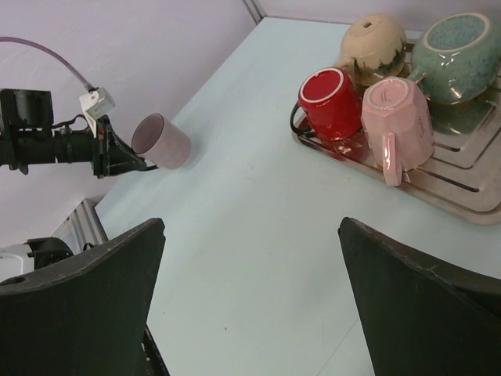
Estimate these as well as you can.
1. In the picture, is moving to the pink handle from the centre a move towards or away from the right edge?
towards
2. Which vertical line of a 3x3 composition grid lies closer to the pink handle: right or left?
right
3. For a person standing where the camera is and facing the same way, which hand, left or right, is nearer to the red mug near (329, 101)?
right
